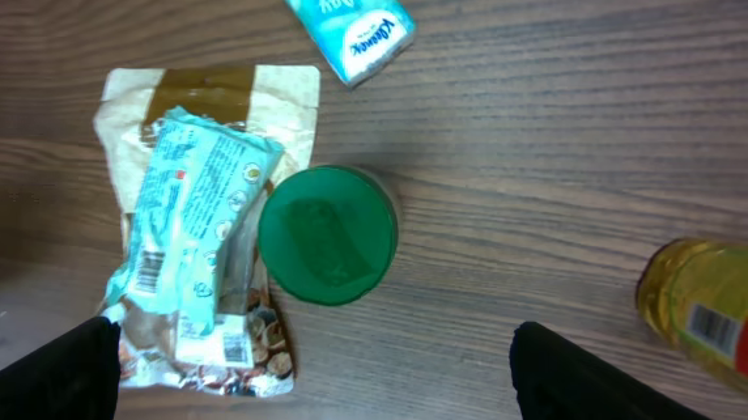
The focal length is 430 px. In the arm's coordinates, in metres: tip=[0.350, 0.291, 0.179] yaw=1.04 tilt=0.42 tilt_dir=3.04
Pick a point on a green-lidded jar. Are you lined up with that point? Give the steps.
Green-lidded jar: pixel (327, 241)
Going straight down, the gripper lands at: (368, 253)
Offset right in the picture ≈ -0.019 m
Offset up in the picture ≈ 0.004 m
Picture right, in the arm's axes = (cos(yaw), sin(yaw)) = (cos(1.04), sin(1.04)) = (0.506, 0.862)
Picture up, in the arm's axes = (-sin(yaw), cos(yaw)) = (-0.862, 0.506)
Move = offset right × picture right + offset up × picture up = -0.019 × (0.506, 0.862) + 0.004 × (-0.862, 0.506) = (-0.013, -0.014) m
Goal = tip + move = (0.350, 0.291) + (-0.013, -0.014) = (0.337, 0.277) m
Distance to move = √((-0.013)² + (-0.014)²) = 0.019 m
Lined up (within 0.02 m)? 0.019 < 0.02, so yes
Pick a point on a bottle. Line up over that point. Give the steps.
Bottle: pixel (693, 280)
Going straight down, the gripper lands at: (368, 253)
Offset right in the picture ≈ 0.156 m
Offset up in the picture ≈ -0.016 m
Picture right, in the arm's axes = (cos(yaw), sin(yaw)) = (cos(1.04), sin(1.04)) = (0.506, 0.862)
Picture up, in the arm's axes = (-sin(yaw), cos(yaw)) = (-0.862, 0.506)
Move = offset right × picture right + offset up × picture up = 0.156 × (0.506, 0.862) + (-0.016) × (-0.862, 0.506) = (0.093, 0.126) m
Goal = tip + move = (0.350, 0.291) + (0.093, 0.126) = (0.443, 0.417) m
Distance to move = √(0.093² + 0.126²) = 0.157 m
Lined up before moving (within 0.02 m)? 0.157 ≥ 0.02, so no
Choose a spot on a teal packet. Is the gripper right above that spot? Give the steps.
Teal packet: pixel (353, 17)
Going straight down, the gripper lands at: (368, 253)
Offset right in the picture ≈ -0.015 m
Offset up in the picture ≈ 0.126 m
Picture right, in the arm's axes = (cos(yaw), sin(yaw)) = (cos(1.04), sin(1.04)) = (0.506, 0.862)
Picture up, in the arm's axes = (-sin(yaw), cos(yaw)) = (-0.862, 0.506)
Move = offset right × picture right + offset up × picture up = -0.015 × (0.506, 0.862) + 0.126 × (-0.862, 0.506) = (-0.116, 0.051) m
Goal = tip + move = (0.350, 0.291) + (-0.116, 0.051) = (0.234, 0.342) m
Distance to move = √((-0.116)² + 0.051²) = 0.127 m
Lined up (within 0.02 m)? 0.127 ≥ 0.02, so no
